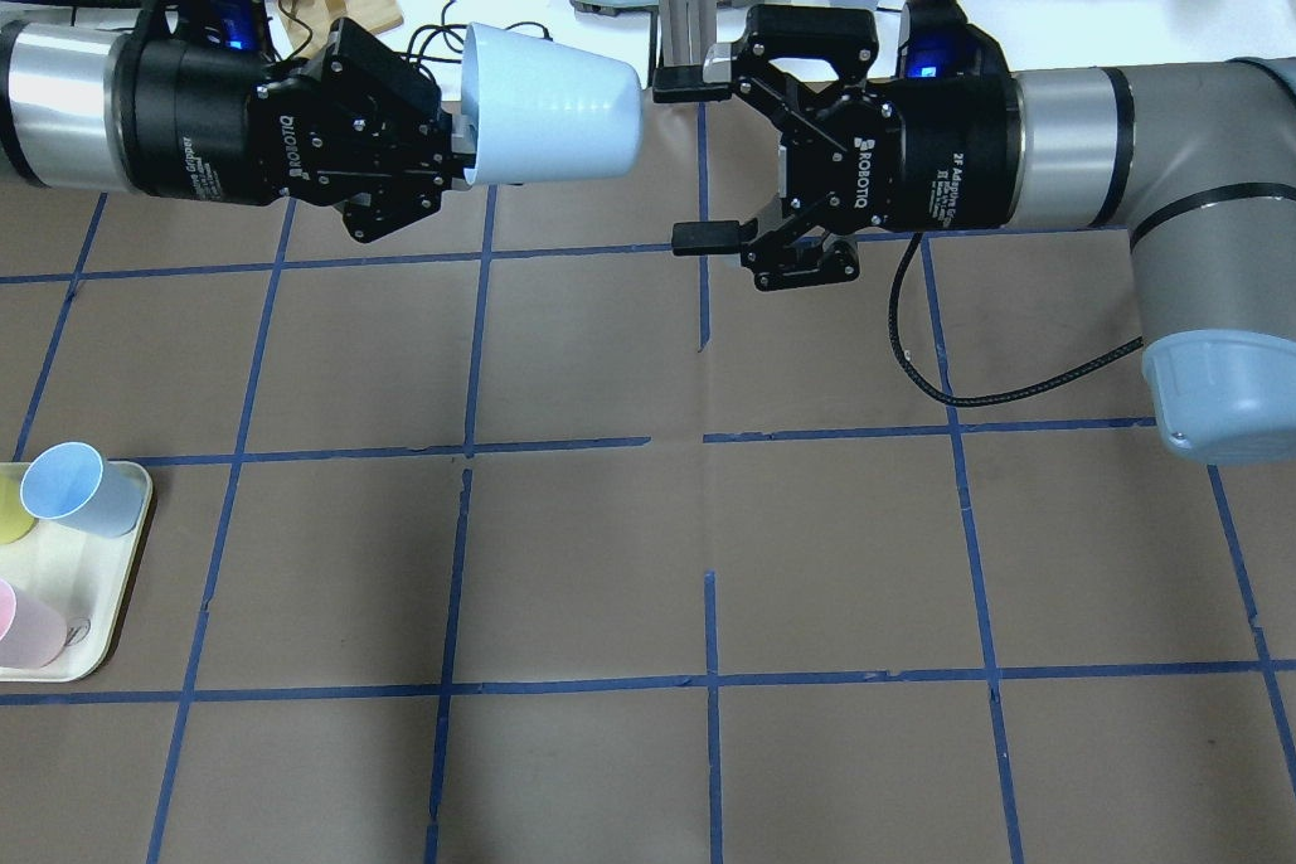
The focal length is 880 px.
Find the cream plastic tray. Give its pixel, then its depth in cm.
(78, 553), 86.7 cm
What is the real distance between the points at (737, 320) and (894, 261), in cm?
18.8
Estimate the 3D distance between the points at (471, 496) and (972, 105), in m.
0.612
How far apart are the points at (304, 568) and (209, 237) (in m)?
0.449
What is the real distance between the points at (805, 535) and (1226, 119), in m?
0.513
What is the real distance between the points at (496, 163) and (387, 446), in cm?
53.6
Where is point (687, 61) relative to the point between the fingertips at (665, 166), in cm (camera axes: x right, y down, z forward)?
1.1, -3.5, -4.5
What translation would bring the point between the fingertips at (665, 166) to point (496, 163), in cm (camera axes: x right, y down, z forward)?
-8.1, 0.9, -3.3
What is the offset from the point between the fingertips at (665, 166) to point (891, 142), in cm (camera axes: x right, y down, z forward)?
10.8, 0.3, -4.4
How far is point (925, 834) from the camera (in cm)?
72.2
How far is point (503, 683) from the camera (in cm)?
79.7
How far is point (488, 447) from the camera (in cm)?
89.5
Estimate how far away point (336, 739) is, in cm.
77.9
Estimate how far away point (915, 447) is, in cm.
86.7
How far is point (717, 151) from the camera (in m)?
1.034
